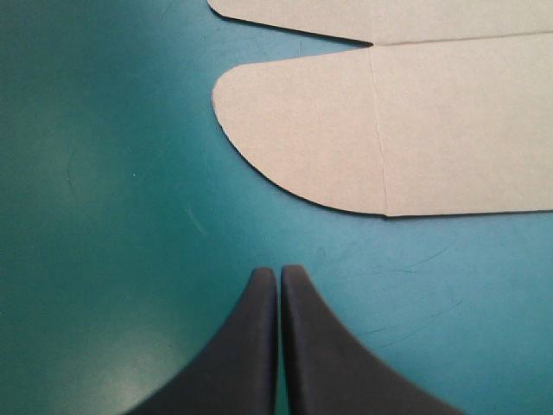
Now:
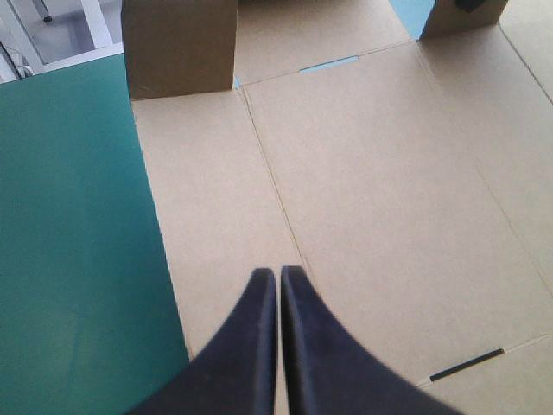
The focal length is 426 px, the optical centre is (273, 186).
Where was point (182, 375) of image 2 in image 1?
on the gripper
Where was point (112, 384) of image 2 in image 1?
[18, 172]
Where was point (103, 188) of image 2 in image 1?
out of view
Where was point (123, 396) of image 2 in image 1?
[36, 187]
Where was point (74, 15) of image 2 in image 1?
out of view
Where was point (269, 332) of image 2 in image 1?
on the gripper
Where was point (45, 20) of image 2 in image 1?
out of view
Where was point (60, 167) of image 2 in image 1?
out of view
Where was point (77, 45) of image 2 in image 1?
out of view
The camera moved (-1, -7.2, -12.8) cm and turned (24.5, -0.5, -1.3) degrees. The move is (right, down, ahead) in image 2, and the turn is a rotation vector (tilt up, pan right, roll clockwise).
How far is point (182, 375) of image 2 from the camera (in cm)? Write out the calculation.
Same point in image 1: it moves with the camera, so can't triangulate
Depth ~ 6.9 cm
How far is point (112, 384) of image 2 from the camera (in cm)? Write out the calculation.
Same point in image 1: (18, 172)
Lens distortion: small
With the camera's turn undone = (18, 172) rotated by (-24.5, 0.5, 1.3) degrees = (1, 356)
Shift in x = 1 - 112 = -111 px
Pixels from centre = 1 - 273 = -272 px
Depth = (focal length * move right - pixels from centre * move ahead) / shift = (426 * (-1) - (-272) * (-12.8)) / (-111) = (-426 - 3481.6) / (-111) = -3907.6 / (-111) = 35.2 cm
